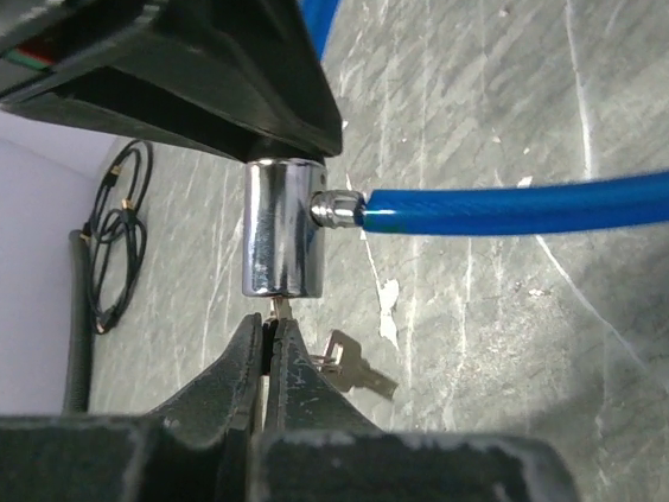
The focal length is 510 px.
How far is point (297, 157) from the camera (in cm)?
14.5
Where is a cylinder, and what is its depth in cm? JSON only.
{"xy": [281, 229], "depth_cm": 14.2}
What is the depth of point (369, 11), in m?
0.34
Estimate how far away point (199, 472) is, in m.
0.04
